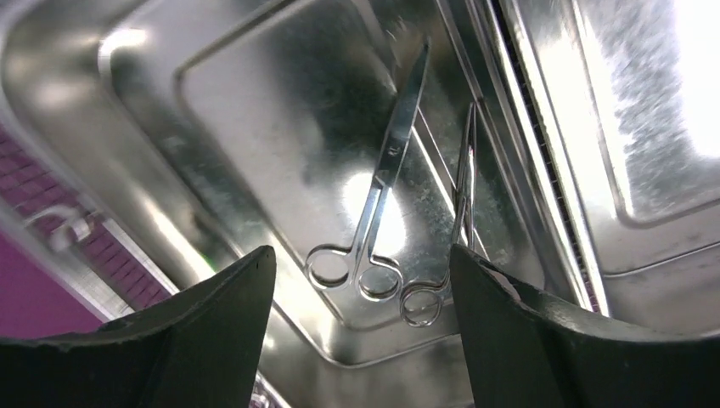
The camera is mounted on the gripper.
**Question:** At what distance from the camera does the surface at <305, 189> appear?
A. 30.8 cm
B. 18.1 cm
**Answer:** B. 18.1 cm

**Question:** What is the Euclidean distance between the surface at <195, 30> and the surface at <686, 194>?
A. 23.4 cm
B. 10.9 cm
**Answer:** A. 23.4 cm

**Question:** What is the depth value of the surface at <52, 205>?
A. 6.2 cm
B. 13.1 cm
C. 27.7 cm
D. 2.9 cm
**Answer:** B. 13.1 cm

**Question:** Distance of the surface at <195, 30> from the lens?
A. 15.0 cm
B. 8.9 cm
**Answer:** A. 15.0 cm

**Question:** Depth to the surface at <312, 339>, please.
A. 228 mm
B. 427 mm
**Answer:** A. 228 mm

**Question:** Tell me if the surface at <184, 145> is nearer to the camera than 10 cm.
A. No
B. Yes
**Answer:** A. No

